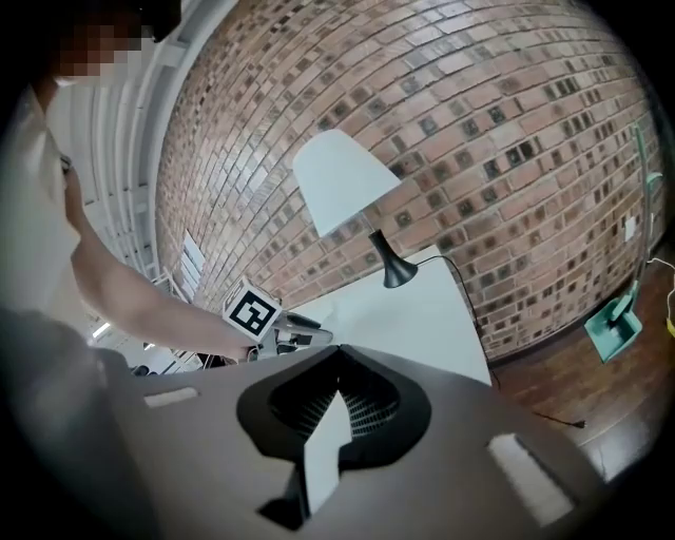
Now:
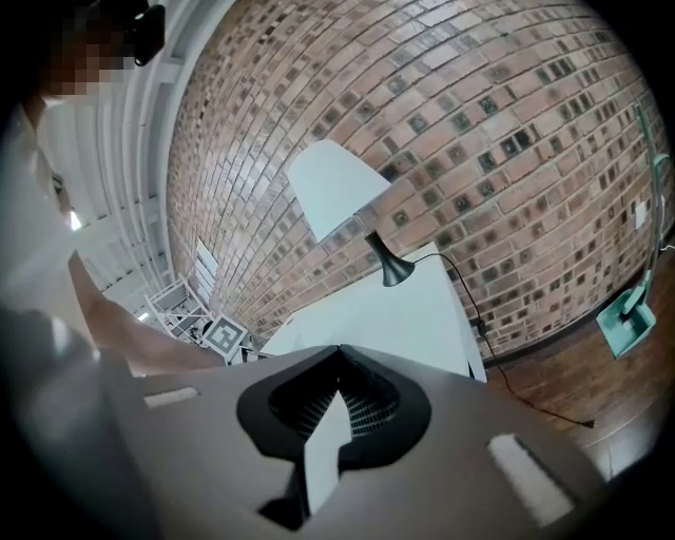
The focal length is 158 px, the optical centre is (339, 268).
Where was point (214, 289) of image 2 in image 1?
[199, 285]
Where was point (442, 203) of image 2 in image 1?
[446, 206]
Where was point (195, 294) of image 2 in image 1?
[179, 290]
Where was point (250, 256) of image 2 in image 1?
[240, 252]
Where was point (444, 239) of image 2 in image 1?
[445, 243]
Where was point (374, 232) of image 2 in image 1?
[379, 231]
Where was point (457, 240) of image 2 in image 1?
[458, 244]
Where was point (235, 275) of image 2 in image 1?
[223, 271]
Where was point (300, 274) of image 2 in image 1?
[292, 273]
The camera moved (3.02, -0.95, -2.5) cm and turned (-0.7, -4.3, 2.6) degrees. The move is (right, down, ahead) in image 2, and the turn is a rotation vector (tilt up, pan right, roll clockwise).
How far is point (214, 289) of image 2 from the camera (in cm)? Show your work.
Same point in image 1: (199, 285)
Lens distortion: too large to triangulate
Depth by eye ≈ 134.3 cm
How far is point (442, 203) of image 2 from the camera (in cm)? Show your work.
Same point in image 1: (446, 206)
Lens distortion: too large to triangulate
Depth by eye ≈ 36.7 cm
